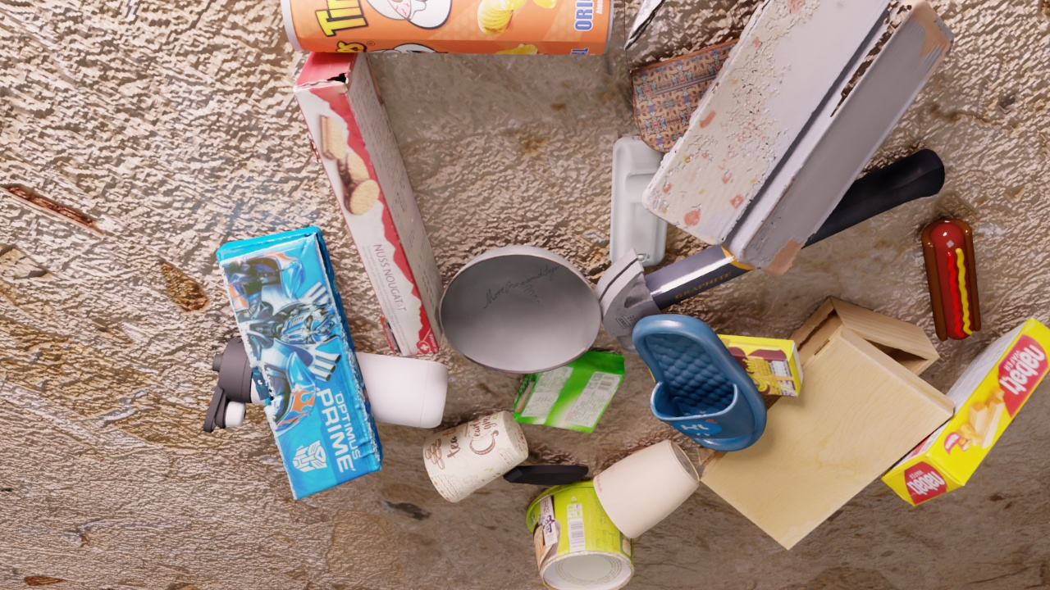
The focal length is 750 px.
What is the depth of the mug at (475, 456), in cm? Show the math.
Edges: (428, 476), (522, 429)
True size ~ 12.0 cm
Size in pixels = sqrt((522 - 428)**2 + (476 - 429)**2) = 105 px
Distance = focal length * true size / size in pixels = 750 * 12.0 / 105 = 85.7 cm
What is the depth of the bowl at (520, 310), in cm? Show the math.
Edges: (439, 313), (601, 313)
True size ~ 14.9 cm
Size in pixels = 601 - 439 = 162 px
Distance = focal length * true size / size in pixels = 750 * 14.9 / 162 = 69.0 cm
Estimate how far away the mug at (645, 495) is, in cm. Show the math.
Edges: (605, 513), (688, 458)
True size ~ 12.0 cm
Size in pixels = sqrt((688 - 605)**2 + (513 - 458)**2) = 100 px
Distance = focal length * true size / size in pixels = 750 * 12.0 / 100 = 90.0 cm
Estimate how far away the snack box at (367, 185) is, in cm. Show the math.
Edges: (321, 52), (431, 354)
True size ~ 26.3 cm
Size in pixels = sqrt((431 - 321)**2 + (354 - 52)**2) = 321 px
Distance = focal length * true size / size in pixels = 750 * 26.3 / 321 = 61.4 cm
